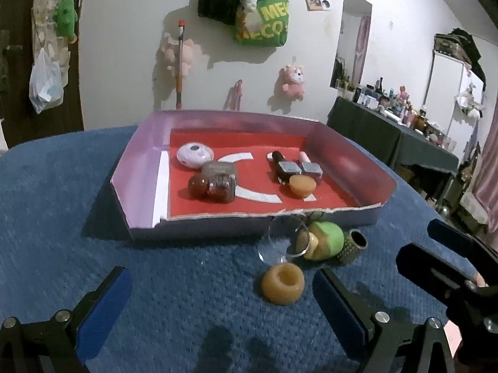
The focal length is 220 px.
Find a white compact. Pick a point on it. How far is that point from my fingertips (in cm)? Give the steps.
Where the fingertips would meet: at (220, 264), depth ≈ 13.1 cm
White compact: at (191, 155), depth ≈ 30.3 cm
Forward = object depth − fingertip depth = 30.3 − 13.1 = 17.2 cm
Right of the fingertips ≈ -4.0 cm
Down from the fingertips ≈ -10.8 cm
Straight-line distance = √(forward² + right² + down²) = √(17.2² + (-4.0)² + (-10.8)²) = 20.7 cm
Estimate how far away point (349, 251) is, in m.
0.188
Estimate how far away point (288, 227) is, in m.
0.205
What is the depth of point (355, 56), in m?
1.167
